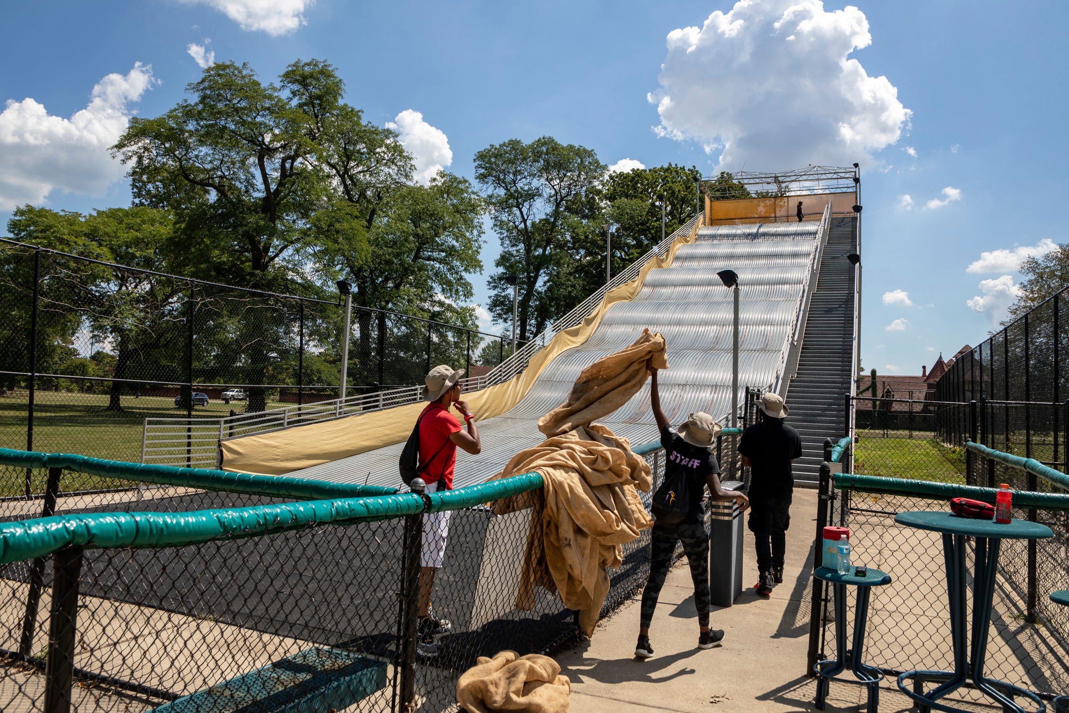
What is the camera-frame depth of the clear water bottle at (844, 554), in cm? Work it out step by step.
Opposite edges: (843, 535), (843, 574)
Physical size across the line of sight ≈ 23.8 cm
Size in pixels = 574 - 535 = 39 px
Focal length ≈ 700 px
Depth = focal length * physical size / size in pixels = 700 * 23.8 / 39 = 427.2 cm
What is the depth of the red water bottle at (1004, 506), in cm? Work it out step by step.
Opposite edges: (1004, 483), (1002, 523)
Physical size across the line of sight ≈ 22.7 cm
Size in pixels = sqrt((1004 - 1002)^2 + (523 - 483)^2) = 40 px
Depth = focal length * physical size / size in pixels = 700 * 22.7 / 40 = 397.2 cm
